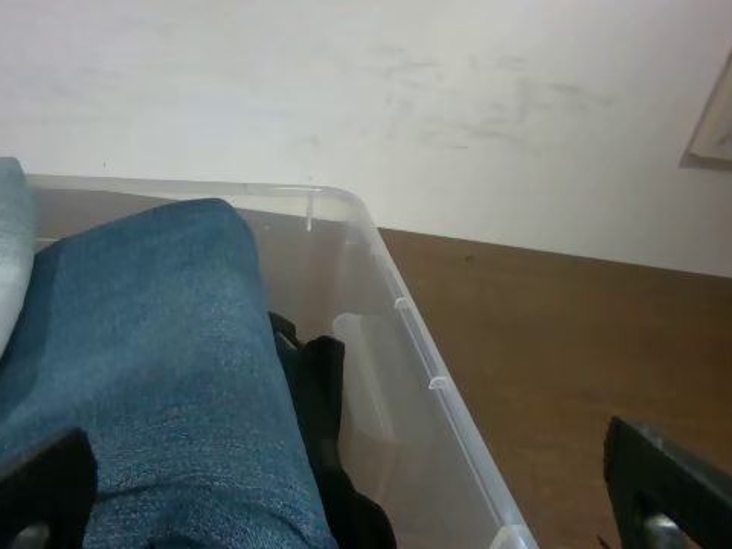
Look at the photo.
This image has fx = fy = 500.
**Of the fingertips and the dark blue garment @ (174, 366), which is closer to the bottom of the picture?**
The fingertips are closer to the bottom edge than the dark blue garment @ (174, 366).

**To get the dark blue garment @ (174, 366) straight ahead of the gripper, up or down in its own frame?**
You'd move down.

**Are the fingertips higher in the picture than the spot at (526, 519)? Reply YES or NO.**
YES.

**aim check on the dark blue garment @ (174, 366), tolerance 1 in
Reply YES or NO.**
NO

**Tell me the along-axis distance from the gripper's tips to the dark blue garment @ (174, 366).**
6.1 cm in the pointing direction.

